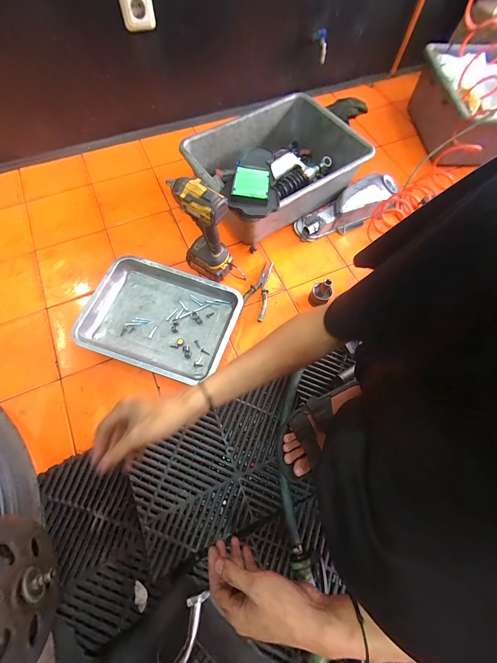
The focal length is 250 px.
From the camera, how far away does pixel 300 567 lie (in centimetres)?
45.2

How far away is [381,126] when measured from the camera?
91.4cm

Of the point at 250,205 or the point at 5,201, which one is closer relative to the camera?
the point at 250,205

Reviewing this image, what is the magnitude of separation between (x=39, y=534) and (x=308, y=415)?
453 millimetres

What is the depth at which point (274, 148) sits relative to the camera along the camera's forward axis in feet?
2.858

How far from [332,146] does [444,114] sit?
504 millimetres

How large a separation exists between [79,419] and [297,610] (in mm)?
528

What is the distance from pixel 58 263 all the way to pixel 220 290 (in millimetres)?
428

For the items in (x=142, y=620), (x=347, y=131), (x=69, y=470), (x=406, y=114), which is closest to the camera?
(x=142, y=620)

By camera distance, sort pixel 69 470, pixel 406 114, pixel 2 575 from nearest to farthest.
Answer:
pixel 2 575 < pixel 69 470 < pixel 406 114

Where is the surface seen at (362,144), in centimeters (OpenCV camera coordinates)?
(32.1, -52.5, 71.3)

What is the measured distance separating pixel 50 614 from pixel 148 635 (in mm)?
306

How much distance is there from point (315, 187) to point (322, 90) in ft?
2.177

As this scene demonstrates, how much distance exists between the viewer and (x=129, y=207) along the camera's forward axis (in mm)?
798

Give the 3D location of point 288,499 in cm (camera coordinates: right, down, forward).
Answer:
(8.0, 33.8, 51.2)

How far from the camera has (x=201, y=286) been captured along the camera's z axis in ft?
2.153

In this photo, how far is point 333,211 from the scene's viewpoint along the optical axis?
2.368ft

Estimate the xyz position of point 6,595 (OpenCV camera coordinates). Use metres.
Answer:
(-0.208, 0.227, 0.218)

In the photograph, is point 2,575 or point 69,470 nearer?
point 2,575

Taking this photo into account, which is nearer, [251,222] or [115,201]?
[251,222]

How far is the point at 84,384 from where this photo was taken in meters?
0.585

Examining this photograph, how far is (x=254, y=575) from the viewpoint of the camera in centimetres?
29.3

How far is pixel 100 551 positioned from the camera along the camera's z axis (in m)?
0.480
